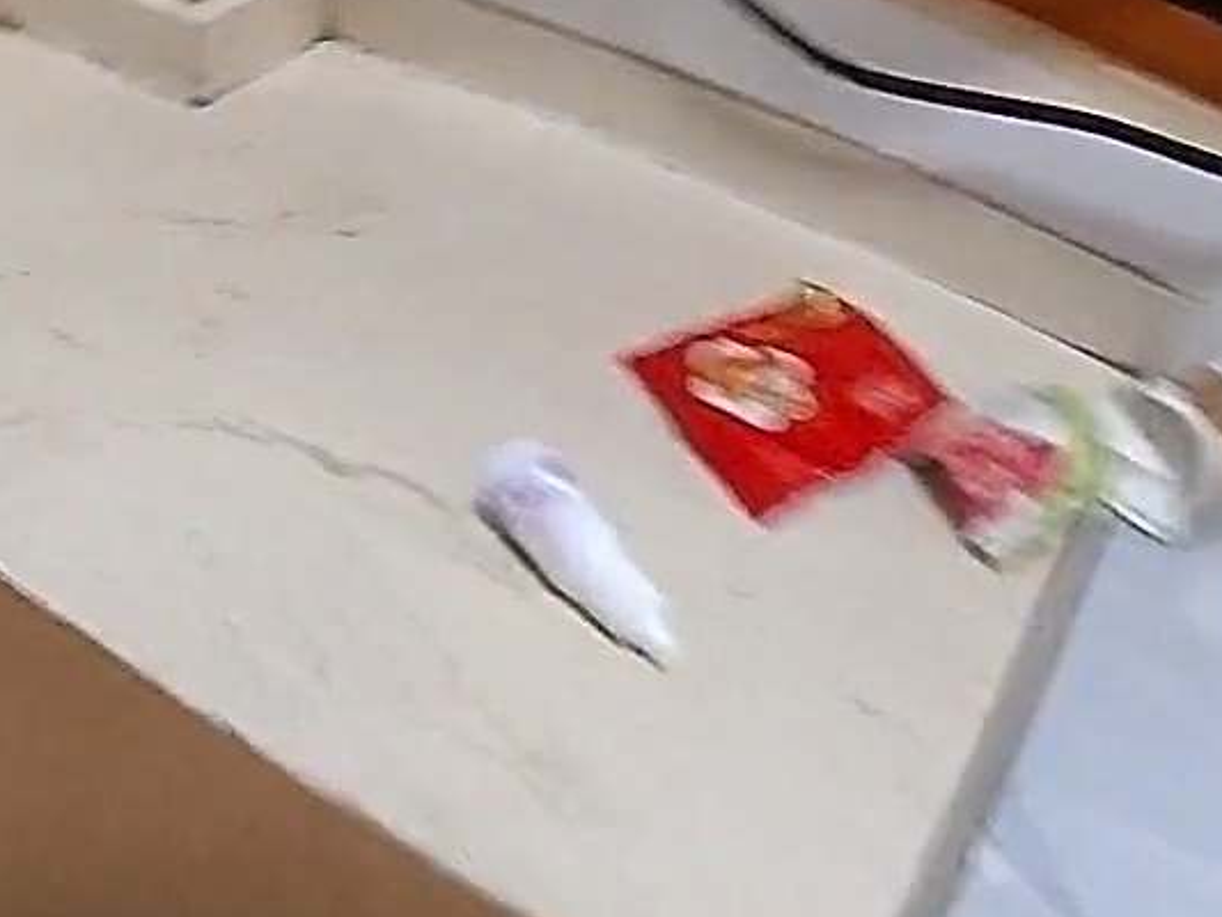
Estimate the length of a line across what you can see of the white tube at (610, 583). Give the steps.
True span ≈ 7.9 cm
Endpoints: (489, 458), (678, 654)
Span in pixels = √((678 − 489)² + (654 − 458)²) = 272 px
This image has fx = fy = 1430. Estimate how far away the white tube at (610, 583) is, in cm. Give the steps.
Distance = focal length × true span ÷ span in pixels = 1430 × 7.9 ÷ 272 = 41.5 cm
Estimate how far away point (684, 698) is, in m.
0.390
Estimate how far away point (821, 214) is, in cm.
54.9
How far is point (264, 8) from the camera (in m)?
0.543
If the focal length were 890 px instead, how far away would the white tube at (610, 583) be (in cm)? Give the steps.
Distance = focal length × true span ÷ span in pixels = 890 × 7.9 ÷ 272 = 25.8 cm
